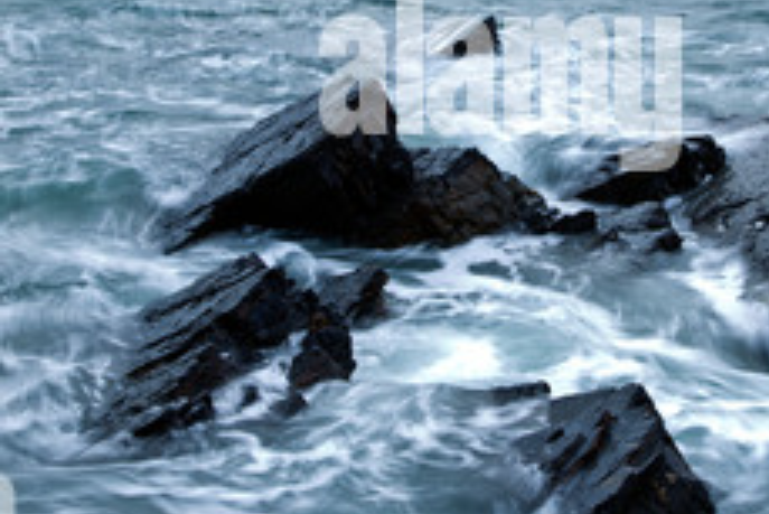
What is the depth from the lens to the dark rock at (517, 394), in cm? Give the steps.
Edges: (484, 397), (550, 389)
Actual size parallel to the image plane ≈ 29.9 cm
Size in pixels = √((550 - 484)² + (397 - 389)²) = 66 px
Focal length ≈ 1220 px
Depth = focal length × actual size / size in pixels = 1220 × 29.9 / 66 = 552.7 cm
